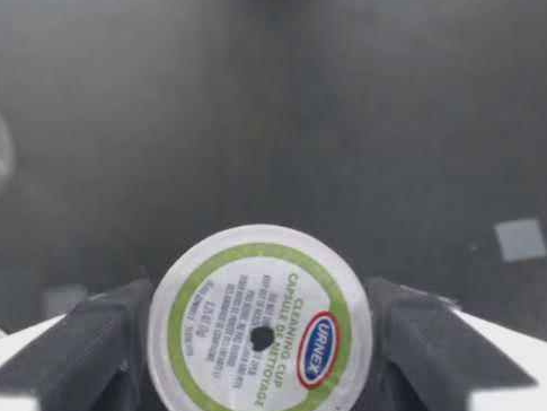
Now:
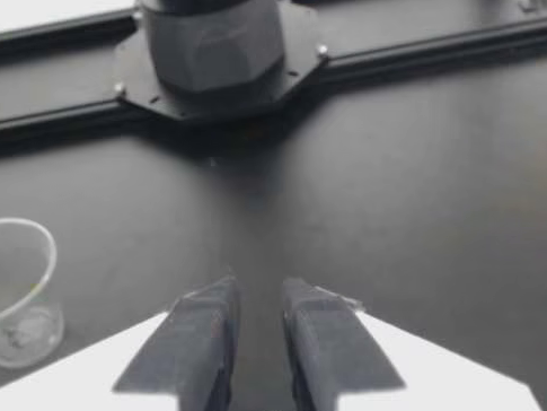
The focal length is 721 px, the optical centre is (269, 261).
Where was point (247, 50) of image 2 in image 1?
out of view
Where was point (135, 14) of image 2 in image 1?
out of view
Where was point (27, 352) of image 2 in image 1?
out of view
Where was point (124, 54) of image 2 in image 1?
out of view
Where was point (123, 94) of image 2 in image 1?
out of view
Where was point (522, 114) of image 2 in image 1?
out of view
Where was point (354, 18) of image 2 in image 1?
out of view
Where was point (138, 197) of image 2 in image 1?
out of view
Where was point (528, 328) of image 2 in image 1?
out of view
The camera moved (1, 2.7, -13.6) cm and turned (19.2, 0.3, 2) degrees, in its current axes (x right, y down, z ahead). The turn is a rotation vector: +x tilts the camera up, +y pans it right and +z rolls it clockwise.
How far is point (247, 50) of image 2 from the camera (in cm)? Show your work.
Match in image 1: out of view, so can't triangulate
Depth ~ 61.7 cm
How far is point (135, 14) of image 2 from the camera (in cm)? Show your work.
Match in image 1: out of view, so can't triangulate
Depth ~ 74.9 cm
